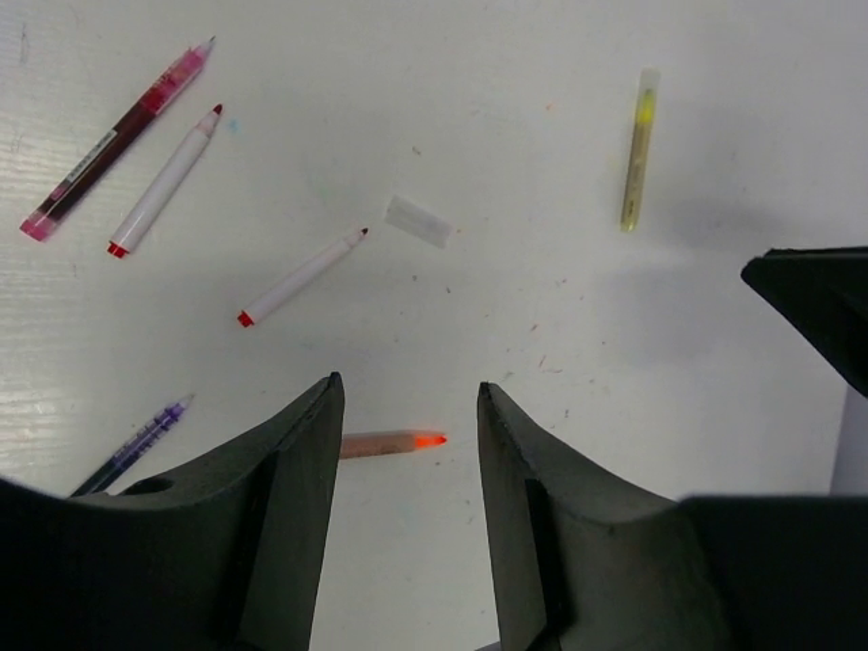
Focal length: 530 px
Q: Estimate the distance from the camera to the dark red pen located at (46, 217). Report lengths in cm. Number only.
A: 23.2
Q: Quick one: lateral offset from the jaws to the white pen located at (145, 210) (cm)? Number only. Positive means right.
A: -13.2
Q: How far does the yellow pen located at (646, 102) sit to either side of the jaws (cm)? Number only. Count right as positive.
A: 16.4
